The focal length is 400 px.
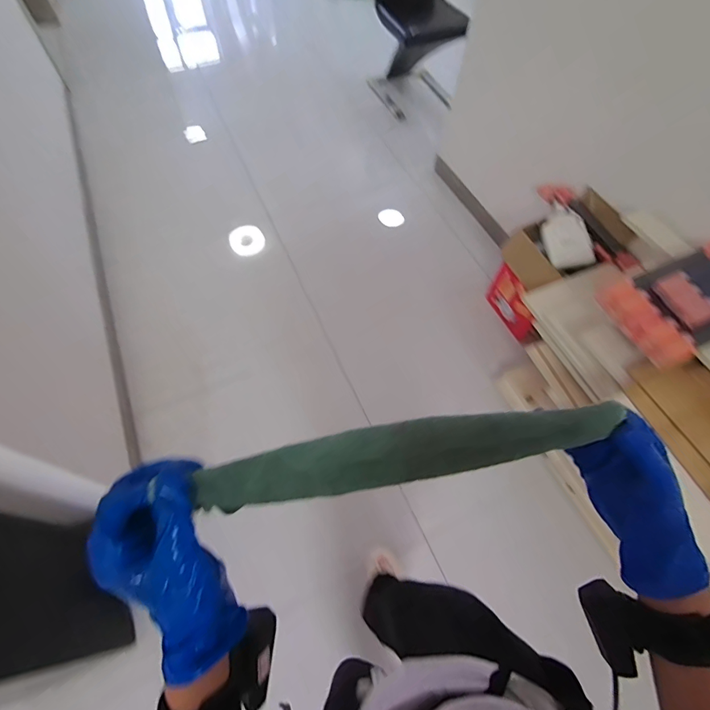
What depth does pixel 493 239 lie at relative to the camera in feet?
6.821

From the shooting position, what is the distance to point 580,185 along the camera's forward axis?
1.506 m

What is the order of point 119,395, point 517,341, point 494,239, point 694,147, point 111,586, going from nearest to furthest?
point 111,586 → point 694,147 → point 119,395 → point 517,341 → point 494,239

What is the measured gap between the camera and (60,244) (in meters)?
1.546

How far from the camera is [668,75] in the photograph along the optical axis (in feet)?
3.432

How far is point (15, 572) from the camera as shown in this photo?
2.755ft

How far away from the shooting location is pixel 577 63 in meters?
1.233

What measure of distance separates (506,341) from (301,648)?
1.350 meters

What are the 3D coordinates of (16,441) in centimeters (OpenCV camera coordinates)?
(-73.0, 18.6, 86.7)

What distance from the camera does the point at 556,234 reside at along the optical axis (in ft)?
4.682

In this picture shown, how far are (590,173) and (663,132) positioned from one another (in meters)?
0.276

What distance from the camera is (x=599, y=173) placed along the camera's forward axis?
1.419 metres

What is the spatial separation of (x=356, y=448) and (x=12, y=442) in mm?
907

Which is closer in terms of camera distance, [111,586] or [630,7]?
[111,586]

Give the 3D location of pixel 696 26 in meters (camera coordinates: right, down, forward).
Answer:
(0.774, -0.746, 0.912)

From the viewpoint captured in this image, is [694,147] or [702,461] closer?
[702,461]

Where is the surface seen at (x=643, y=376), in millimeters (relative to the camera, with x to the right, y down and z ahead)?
(710, 54, 988)

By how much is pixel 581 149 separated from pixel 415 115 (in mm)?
1442

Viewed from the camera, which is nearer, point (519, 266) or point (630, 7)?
point (630, 7)

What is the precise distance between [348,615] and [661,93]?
1.777 metres

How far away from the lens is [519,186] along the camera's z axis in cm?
169.6

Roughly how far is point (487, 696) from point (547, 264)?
1349mm

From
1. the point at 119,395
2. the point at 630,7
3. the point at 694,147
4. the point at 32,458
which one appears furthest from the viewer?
the point at 119,395
